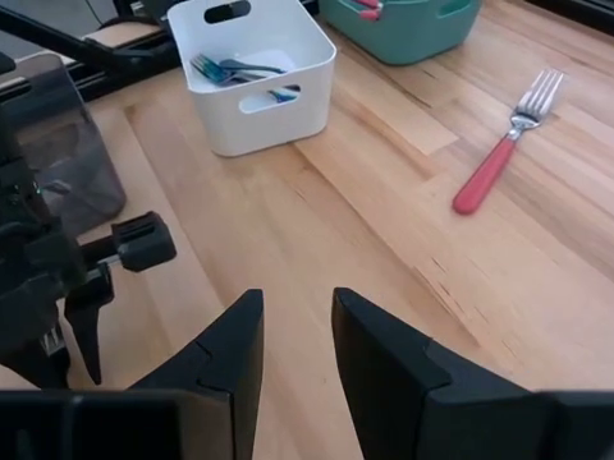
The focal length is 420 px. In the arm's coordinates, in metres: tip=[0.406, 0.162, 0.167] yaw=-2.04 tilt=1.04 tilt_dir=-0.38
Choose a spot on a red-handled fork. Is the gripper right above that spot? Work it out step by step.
Red-handled fork: pixel (531, 109)
Going straight down, the gripper lands at: (326, 448)
Error right in the image: about 0.226 m
Error up in the image: about 0.289 m
Image right, in the arm's axes = (cos(yaw), sin(yaw)) = (cos(-2.04), sin(-2.04)) = (-0.452, -0.892)
Image up, in the arm's axes = (-sin(yaw), cos(yaw)) = (0.892, -0.452)
Move = error right * image right + error up * image up = 0.226 * (-0.452, -0.892) + 0.289 * (0.892, -0.452) = (0.156, -0.332) m
Target = tip + move = (0.406, 0.162) + (0.156, -0.332) = (0.562, -0.170) m
Distance to move = sqrt(0.156^2 + (-0.332)^2) = 0.367 m
Lined up (within 0.02 m)? 0.367 >= 0.02, so no
